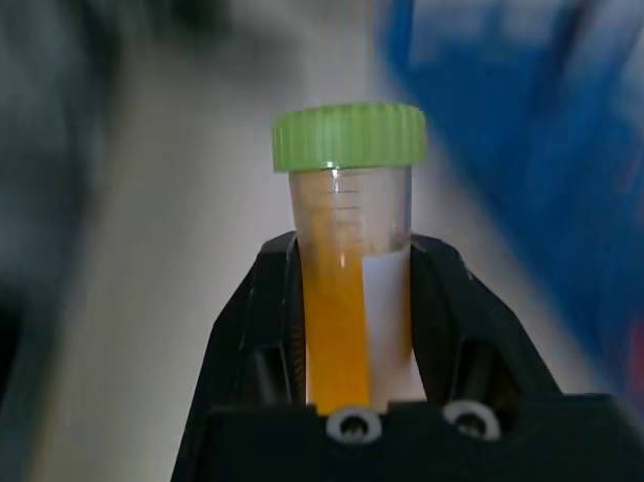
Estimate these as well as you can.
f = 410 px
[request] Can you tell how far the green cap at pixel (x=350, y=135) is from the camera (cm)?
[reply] 7.6 cm.
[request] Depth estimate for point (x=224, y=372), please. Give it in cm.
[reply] 6.1 cm or so.
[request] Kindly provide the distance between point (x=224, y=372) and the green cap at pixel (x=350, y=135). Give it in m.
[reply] Roughly 0.046 m.
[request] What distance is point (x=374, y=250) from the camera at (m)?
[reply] About 0.083 m.
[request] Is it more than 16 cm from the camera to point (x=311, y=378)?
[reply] no
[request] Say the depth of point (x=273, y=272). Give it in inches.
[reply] About 3.1 in from the camera.
